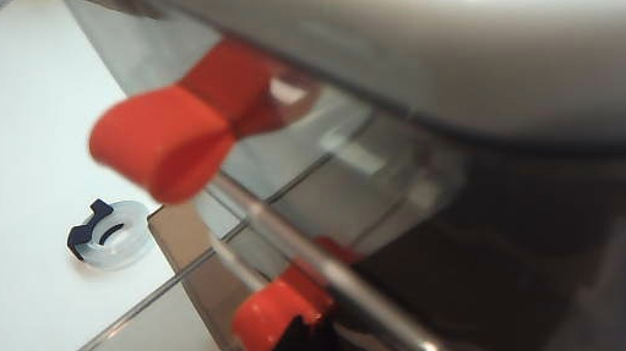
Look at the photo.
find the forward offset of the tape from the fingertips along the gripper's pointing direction 9 inches
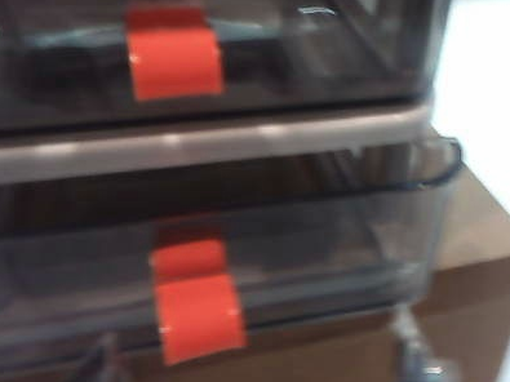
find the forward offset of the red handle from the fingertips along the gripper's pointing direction 1 inch
